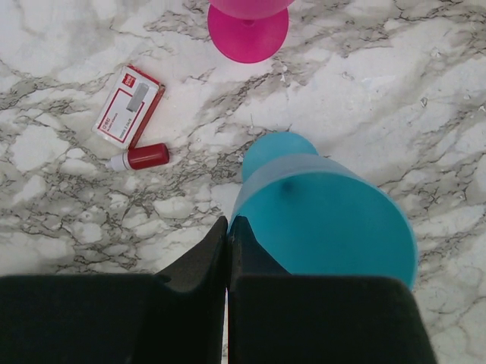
- Rotate the picture 90 degrees anticlockwise: which edge, bottom or top, is the red-capped vial now closer to?
- Bottom
- To get the red-capped vial more centred, should the arm rotate the camera a bit right?
- No
- From the viewpoint of someone looking out from the camera, is the small red-and-white box at [130, 106] on their right or left?
- Left
